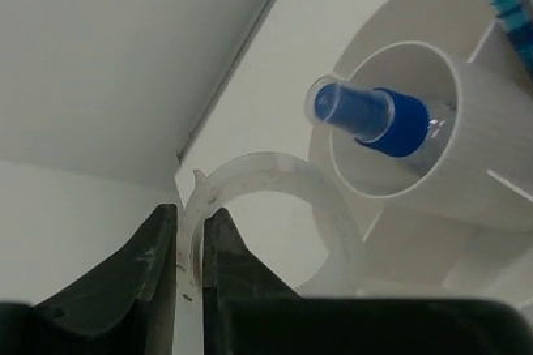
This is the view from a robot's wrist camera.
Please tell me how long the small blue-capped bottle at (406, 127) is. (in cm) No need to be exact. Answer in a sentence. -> The real-world length of the small blue-capped bottle at (406, 127) comes to approximately 5 cm.
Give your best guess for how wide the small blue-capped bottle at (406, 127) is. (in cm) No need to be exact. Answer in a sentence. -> The small blue-capped bottle at (406, 127) has a width of 2 cm.
